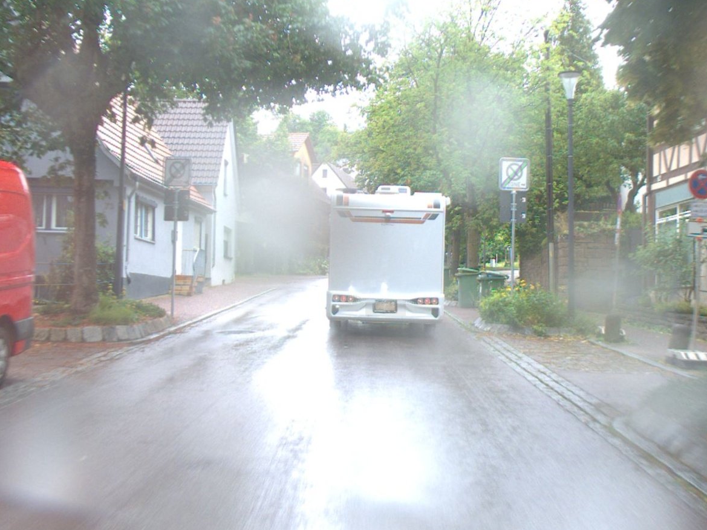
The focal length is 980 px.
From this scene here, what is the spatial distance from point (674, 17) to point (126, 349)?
31.1ft

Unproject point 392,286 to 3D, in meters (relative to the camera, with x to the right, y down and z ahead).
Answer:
(0.72, 0.39, 18.16)

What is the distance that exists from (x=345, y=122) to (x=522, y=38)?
627 cm

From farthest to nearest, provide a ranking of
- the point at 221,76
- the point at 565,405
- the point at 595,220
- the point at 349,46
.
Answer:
the point at 595,220
the point at 221,76
the point at 349,46
the point at 565,405

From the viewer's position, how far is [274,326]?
2034 centimetres

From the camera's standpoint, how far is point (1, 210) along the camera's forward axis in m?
10.7

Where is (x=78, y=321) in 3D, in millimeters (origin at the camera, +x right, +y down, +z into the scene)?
(-4528, 893, 16360)

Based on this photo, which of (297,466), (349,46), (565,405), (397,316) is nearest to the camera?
(297,466)

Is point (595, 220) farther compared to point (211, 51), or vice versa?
point (595, 220)

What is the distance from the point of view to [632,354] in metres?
15.6

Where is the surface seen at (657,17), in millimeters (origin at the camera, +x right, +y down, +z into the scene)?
(3464, -2696, 10968)

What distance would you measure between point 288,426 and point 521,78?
2376cm

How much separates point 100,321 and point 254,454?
982cm

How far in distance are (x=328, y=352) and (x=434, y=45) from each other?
16.2 meters

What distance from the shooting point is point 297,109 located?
1886cm

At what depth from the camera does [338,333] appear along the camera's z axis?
1836 centimetres

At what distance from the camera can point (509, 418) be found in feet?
30.5

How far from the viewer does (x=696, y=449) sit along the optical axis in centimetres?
734

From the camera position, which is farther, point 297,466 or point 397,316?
point 397,316

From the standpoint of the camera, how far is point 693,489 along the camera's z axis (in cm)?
657

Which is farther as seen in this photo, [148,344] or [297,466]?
[148,344]

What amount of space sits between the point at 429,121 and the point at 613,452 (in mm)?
25374

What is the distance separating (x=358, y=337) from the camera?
1810cm
